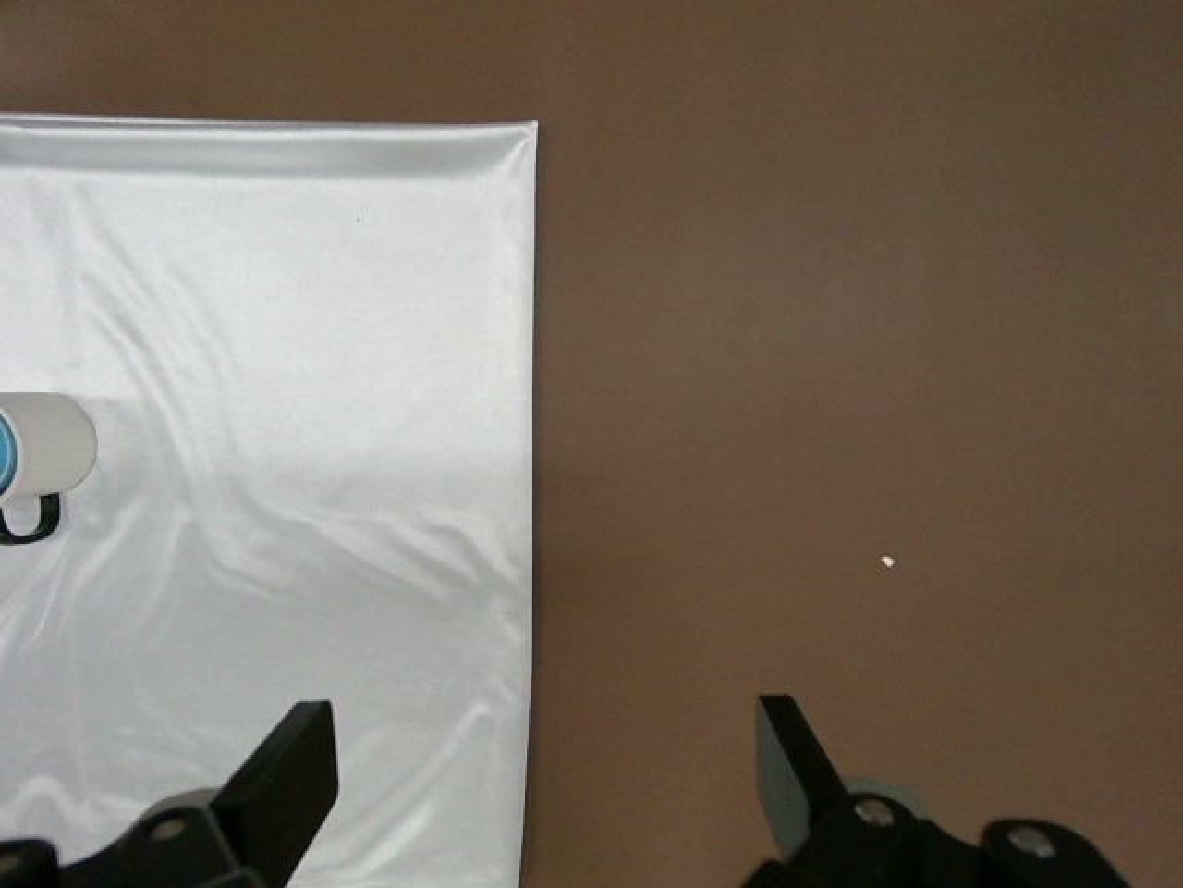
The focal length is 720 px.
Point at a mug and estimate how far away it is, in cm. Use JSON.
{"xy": [58, 441], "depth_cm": 57.5}
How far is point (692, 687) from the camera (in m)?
0.62
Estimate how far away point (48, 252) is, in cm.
60.7
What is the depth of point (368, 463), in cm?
61.2
